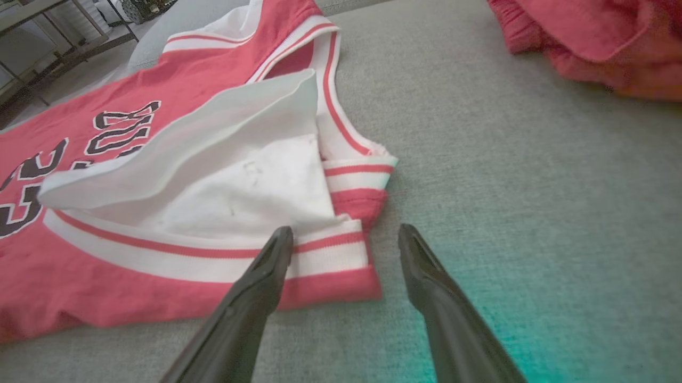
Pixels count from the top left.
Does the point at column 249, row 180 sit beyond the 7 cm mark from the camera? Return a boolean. True
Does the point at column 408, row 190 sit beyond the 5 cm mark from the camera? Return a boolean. True
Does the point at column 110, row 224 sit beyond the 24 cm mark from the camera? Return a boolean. False
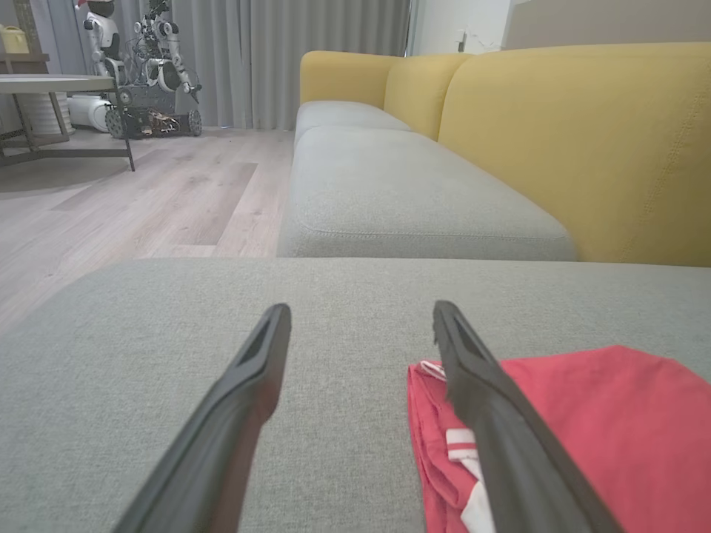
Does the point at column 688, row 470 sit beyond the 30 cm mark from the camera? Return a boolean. False
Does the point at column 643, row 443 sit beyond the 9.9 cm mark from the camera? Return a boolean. True
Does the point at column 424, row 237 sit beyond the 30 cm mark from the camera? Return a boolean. True
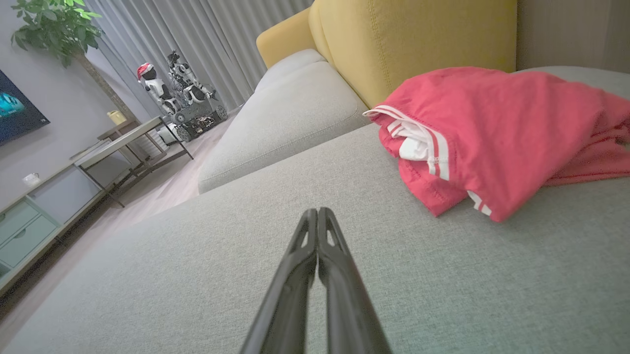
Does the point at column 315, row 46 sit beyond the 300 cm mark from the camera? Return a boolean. False
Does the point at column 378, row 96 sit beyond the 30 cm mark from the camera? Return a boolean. True
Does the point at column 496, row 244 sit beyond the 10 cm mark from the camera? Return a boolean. True
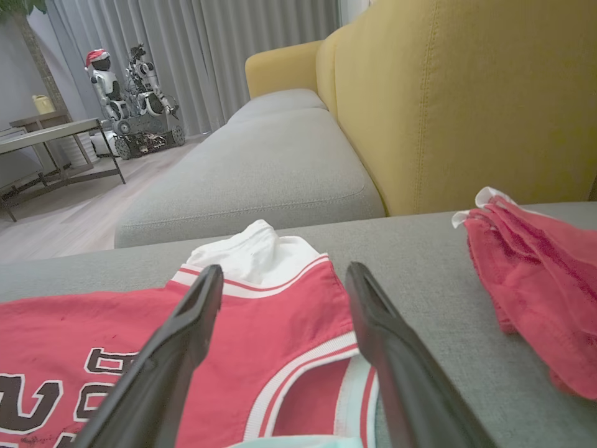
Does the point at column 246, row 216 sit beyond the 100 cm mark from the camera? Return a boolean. False
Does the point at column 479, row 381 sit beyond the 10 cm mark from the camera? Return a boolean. True
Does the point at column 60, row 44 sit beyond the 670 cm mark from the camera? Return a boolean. False
